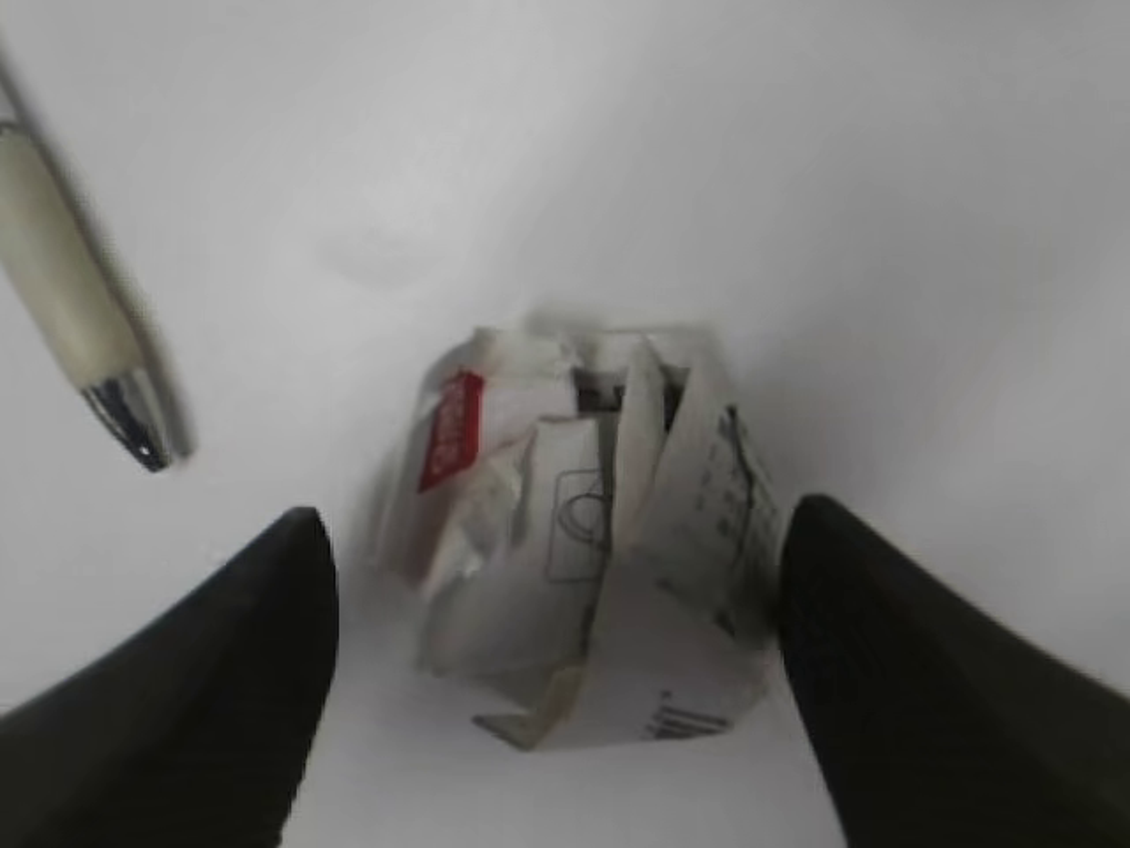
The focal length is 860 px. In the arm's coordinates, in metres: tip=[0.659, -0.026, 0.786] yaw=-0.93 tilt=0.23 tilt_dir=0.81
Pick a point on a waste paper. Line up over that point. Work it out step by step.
Waste paper: at (592, 532)
Going straight down, the gripper lands at: (560, 573)
Error right in the picture: about 0.004 m
Error up in the picture: about 0.011 m
Picture right, in the arm's axes = (cos(yaw), sin(yaw)) = (cos(-0.93), sin(-0.93)) = (0.598, -0.802)
Picture up, in the arm's axes = (-sin(yaw), cos(yaw)) = (0.802, 0.598)
Move = error right * picture right + error up * picture up = 0.004 * (0.598, -0.802) + 0.011 * (0.802, 0.598) = (0.011, 0.003) m
Goal = tip + move = (0.659, -0.026) + (0.011, 0.003) = (0.670, -0.023) m
Distance to move = sqrt(0.011^2 + 0.003^2) = 0.011 m
Lined up to begin with (within 0.02 m)? 0.011 < 0.02, so yes
